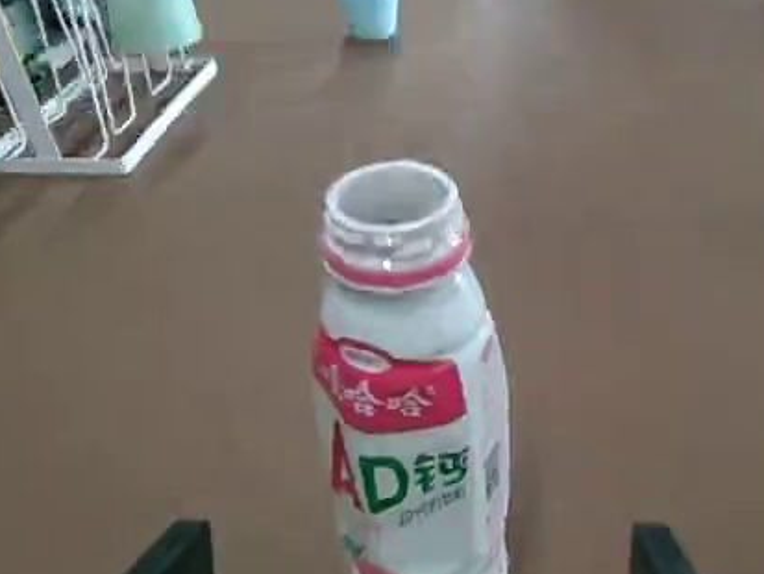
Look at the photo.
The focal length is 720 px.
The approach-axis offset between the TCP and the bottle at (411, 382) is 4.6 centimetres.
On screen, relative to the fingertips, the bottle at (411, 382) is higher.
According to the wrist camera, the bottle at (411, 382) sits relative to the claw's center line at 2.3 centimetres up.
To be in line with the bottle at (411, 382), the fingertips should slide 0.8 centimetres left.
